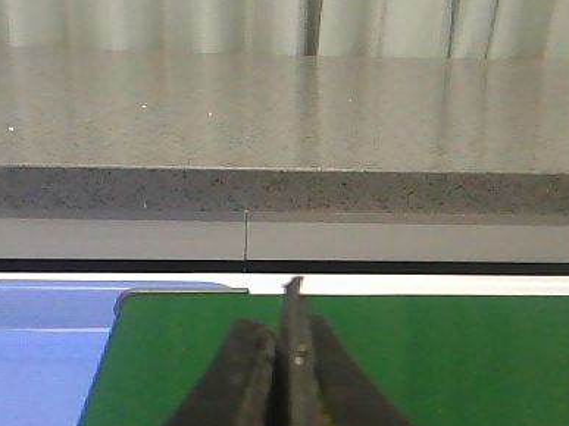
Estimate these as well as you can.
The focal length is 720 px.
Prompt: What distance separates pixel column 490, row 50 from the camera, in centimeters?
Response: 114.6 cm or so.

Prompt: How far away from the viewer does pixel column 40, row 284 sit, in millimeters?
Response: 523 mm from the camera.

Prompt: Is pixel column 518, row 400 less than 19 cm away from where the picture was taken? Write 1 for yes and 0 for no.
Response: 0

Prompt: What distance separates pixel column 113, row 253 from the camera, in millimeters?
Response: It's 626 mm away.

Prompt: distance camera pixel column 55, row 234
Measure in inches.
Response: It's 24.2 in away.

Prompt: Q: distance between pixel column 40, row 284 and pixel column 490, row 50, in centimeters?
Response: Best guess: 85.8 cm.

